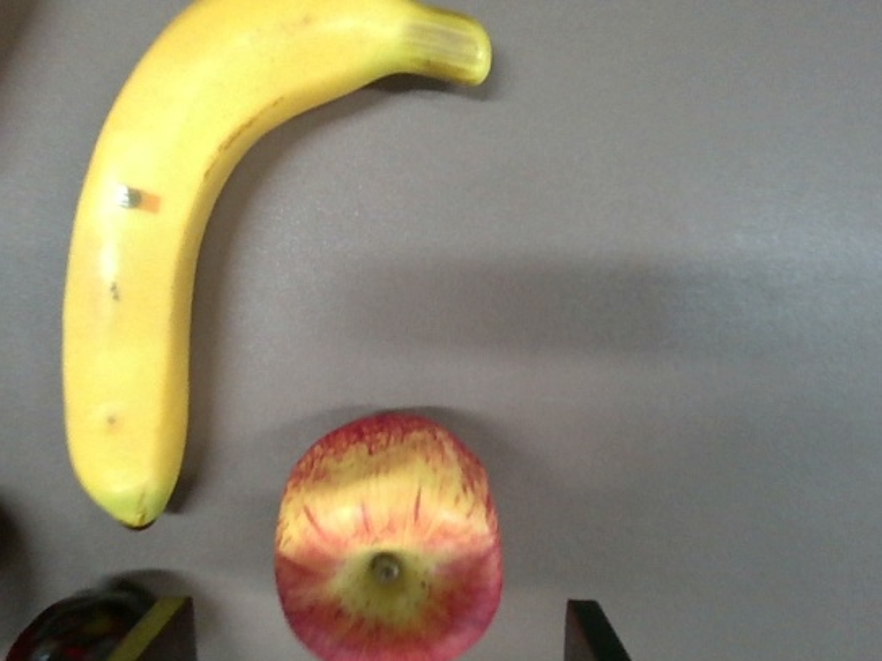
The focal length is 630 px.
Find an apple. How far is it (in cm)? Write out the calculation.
Position in the image: (387, 556)
Opposite edges: (275, 565), (498, 528)
Apparent size = √((498 − 275)² + (565 − 528)²) = 226 px
Real size ≈ 6.1 cm
Depth = focal length × real size / apparent size = 630 × 6.1 / 226 = 17.0 cm
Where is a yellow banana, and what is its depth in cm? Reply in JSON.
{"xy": [236, 65], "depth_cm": 17.1}
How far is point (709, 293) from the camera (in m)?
0.22
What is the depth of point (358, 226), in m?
0.21
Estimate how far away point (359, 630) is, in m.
0.17
